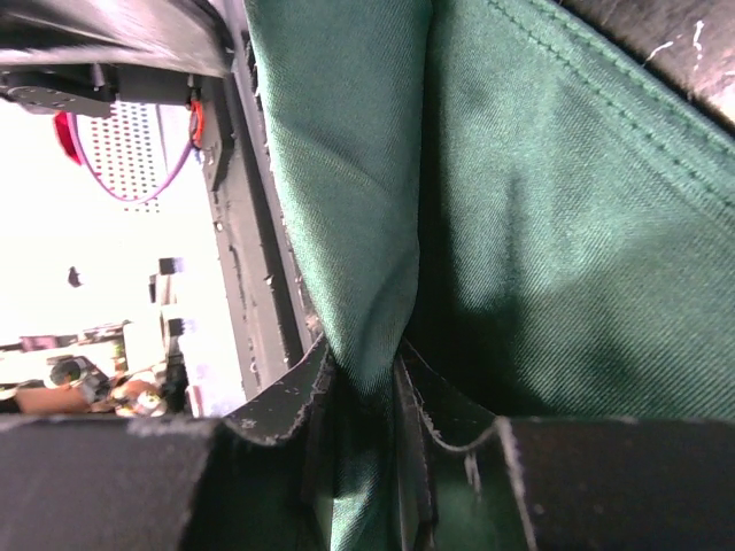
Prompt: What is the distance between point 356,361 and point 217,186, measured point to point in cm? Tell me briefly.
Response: Close to 28.6 centimeters.

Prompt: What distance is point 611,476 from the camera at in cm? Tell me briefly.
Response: Depth: 3.1 centimeters.

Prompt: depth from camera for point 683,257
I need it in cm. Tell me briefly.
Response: Looks like 7.3 centimeters.

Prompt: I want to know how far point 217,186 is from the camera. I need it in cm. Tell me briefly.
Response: About 35.5 centimeters.

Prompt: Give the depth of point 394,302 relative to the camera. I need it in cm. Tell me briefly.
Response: 11.9 centimeters, roughly.

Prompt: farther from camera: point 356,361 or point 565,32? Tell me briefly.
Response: Point 356,361, by depth.

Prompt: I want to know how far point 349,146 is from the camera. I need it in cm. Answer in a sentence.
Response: It's 11.1 centimeters away.

